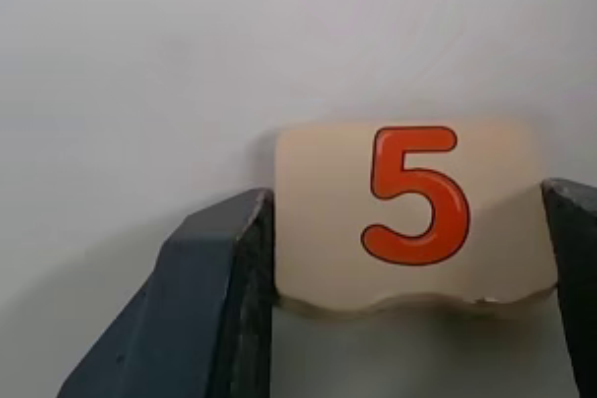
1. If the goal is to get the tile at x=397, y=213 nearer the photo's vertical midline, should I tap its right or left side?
right
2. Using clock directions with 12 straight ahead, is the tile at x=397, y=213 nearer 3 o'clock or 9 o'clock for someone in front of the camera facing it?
9 o'clock
